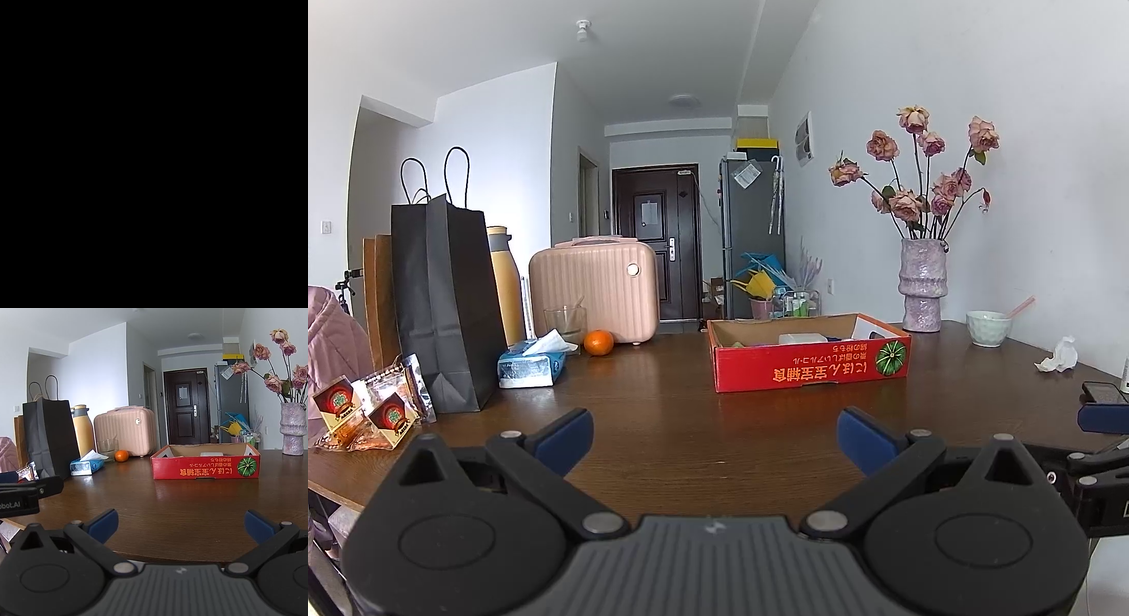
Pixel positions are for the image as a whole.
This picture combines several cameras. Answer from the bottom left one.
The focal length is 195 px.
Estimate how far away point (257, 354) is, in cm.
65.0
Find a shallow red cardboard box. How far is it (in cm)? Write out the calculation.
Location: (204, 470)
Opposite edges: (151, 462), (260, 460)
Apparent size = sqrt((260 - 151)^2 + (462 - 460)^2) = 109 px
Actual size ≈ 32.5 cm
Distance = focal length * actual size / apparent size = 195 * 32.5 / 109 = 58.1 cm
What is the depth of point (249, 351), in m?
2.332
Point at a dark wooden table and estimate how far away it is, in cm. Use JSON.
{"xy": [194, 511], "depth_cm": 39.5}
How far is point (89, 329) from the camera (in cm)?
255.4
